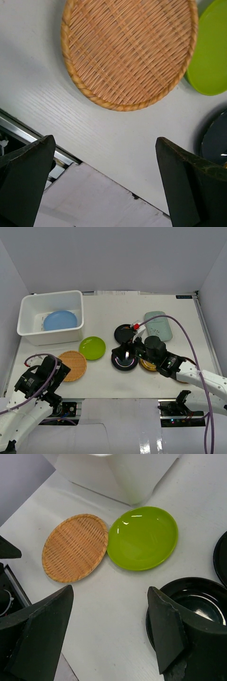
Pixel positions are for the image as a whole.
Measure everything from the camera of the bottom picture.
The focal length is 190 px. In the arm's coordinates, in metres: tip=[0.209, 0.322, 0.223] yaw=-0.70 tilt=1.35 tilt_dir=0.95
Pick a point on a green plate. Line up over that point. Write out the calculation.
Green plate: at (142, 538)
Where the gripper would land: (156, 627)
Error right in the picture ~ -0.011 m
Error up in the picture ~ 0.181 m
Picture right, in the arm's axes = (cos(yaw), sin(yaw)) = (cos(-0.70), sin(-0.70)) = (0.765, -0.644)
Picture up, in the arm's axes = (-sin(yaw), cos(yaw)) = (0.644, 0.765)
Move = error right * picture right + error up * picture up = -0.011 * (0.765, -0.644) + 0.181 * (0.644, 0.765) = (0.108, 0.146) m
New position = tip + move = (0.209, 0.322) + (0.108, 0.146) = (0.317, 0.468) m
Distance to move = sqrt(0.108**2 + 0.146**2) = 0.182 m
Lined up before the move (within 0.02 m)? 0.182 >= 0.02, so no
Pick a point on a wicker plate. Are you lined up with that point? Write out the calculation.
Wicker plate: at (75, 545)
Where the gripper would land: (156, 627)
Error right in the picture ~ -0.174 m
Error up in the picture ~ 0.196 m
Picture right, in the arm's axes = (cos(yaw), sin(yaw)) = (cos(-0.70), sin(-0.70)) = (0.765, -0.644)
Picture up, in the arm's axes = (-sin(yaw), cos(yaw)) = (0.644, 0.765)
Move = error right * picture right + error up * picture up = -0.174 * (0.765, -0.644) + 0.196 * (0.644, 0.765) = (-0.007, 0.262) m
New position = tip + move = (0.209, 0.322) + (-0.007, 0.262) = (0.202, 0.584) m
Distance to move = sqrt((-0.007)**2 + 0.262**2) = 0.262 m
Lined up (within 0.02 m)? 0.262 >= 0.02, so no
